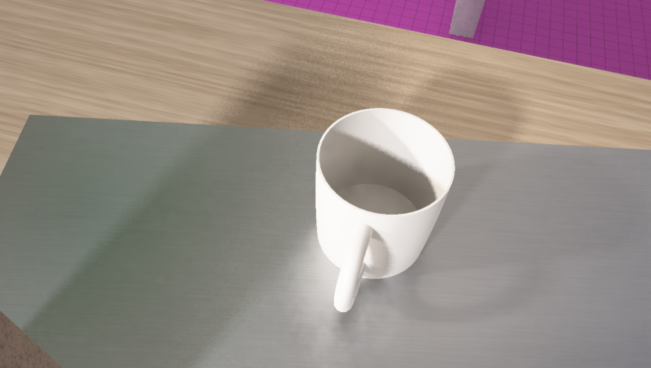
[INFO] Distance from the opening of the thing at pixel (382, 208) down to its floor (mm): 73 mm
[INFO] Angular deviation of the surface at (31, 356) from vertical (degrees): 0°
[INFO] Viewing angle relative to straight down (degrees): 36°
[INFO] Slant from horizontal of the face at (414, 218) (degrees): 90°
